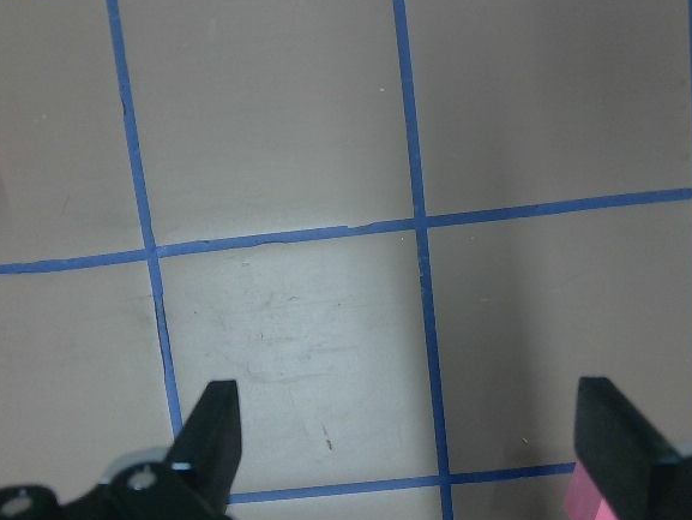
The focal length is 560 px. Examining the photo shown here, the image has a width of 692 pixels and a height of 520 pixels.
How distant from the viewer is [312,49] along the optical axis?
1.550 feet

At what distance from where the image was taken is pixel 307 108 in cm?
47.9

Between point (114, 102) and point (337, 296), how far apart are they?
0.255 m

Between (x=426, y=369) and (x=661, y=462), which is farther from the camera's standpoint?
(x=426, y=369)

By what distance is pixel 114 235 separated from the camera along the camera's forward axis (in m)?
0.505

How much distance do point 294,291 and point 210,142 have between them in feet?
0.486

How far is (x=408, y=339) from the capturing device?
50.2 cm

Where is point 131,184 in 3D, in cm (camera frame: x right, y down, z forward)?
(-18.8, -6.6, 49.8)

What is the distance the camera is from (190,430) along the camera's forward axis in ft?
0.389

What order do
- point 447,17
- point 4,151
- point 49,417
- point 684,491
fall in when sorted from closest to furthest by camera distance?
point 684,491 < point 447,17 < point 4,151 < point 49,417

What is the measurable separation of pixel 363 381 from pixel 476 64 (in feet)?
0.961

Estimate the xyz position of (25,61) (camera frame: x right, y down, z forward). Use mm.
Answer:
(-275, -170, 489)

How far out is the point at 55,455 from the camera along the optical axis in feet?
1.764

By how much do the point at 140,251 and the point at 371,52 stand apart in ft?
0.871

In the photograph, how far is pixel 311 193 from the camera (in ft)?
1.605

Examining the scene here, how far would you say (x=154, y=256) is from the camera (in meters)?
0.506

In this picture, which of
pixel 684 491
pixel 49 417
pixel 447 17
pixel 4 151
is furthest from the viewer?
pixel 49 417

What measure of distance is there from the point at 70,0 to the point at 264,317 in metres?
0.316

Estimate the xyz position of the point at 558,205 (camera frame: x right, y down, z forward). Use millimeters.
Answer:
(183, -47, 477)

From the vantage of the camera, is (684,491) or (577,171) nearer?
(684,491)

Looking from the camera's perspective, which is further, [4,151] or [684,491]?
[4,151]

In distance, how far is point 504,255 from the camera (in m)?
0.486

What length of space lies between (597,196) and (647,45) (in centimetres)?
13.0
